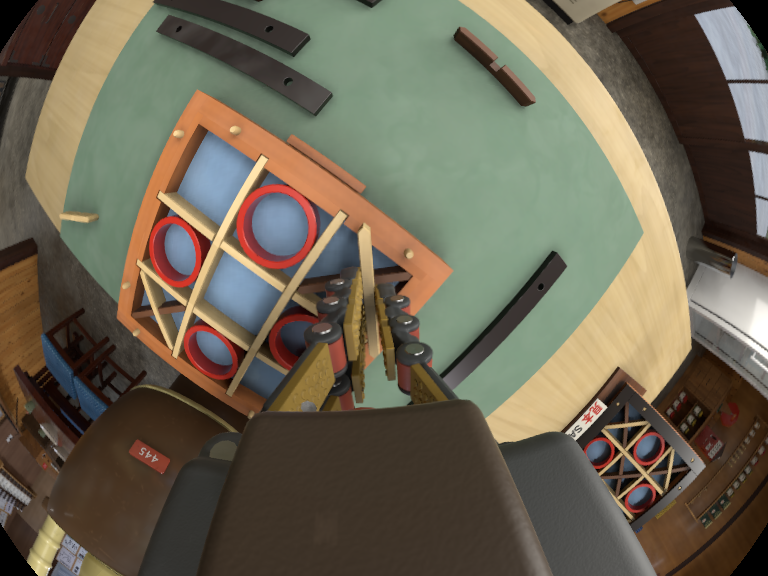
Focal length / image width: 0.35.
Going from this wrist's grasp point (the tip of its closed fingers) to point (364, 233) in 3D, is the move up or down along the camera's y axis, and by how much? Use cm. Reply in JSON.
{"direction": "up", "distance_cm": 4.6}

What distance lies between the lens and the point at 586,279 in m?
0.27

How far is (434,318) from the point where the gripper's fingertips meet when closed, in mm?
121

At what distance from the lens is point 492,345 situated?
0.28 meters

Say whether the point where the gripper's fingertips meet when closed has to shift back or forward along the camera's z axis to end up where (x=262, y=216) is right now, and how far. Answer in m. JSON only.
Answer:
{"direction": "forward", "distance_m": 0.044}

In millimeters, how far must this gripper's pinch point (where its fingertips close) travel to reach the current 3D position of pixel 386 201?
106

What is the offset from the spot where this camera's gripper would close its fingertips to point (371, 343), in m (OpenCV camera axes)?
(0.000, 0.027, 0.023)

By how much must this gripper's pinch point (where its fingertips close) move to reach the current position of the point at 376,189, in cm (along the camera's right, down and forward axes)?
(0.2, -9.7, 5.4)

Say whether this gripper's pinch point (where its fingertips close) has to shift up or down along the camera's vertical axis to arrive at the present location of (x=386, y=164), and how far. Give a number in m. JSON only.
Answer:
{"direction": "up", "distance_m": 0.118}

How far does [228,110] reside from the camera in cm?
15.9

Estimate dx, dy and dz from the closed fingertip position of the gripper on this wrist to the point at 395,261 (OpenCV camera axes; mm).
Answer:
(18, -34, 45)

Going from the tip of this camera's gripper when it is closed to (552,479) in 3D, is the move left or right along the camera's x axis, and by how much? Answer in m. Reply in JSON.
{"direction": "right", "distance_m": 0.039}

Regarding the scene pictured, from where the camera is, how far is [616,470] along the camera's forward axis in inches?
12.11

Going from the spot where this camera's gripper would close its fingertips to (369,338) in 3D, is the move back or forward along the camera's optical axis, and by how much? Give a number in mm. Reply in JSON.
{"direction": "forward", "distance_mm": 22}

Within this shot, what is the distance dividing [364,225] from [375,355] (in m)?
0.09

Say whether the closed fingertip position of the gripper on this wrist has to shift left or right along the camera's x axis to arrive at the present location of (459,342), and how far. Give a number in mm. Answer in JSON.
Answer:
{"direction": "right", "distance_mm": 91}

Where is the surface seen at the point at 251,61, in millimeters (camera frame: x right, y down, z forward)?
(-117, -200, 160)

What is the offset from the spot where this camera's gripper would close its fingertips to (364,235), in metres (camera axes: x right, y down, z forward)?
(-0.003, -0.045, -0.005)
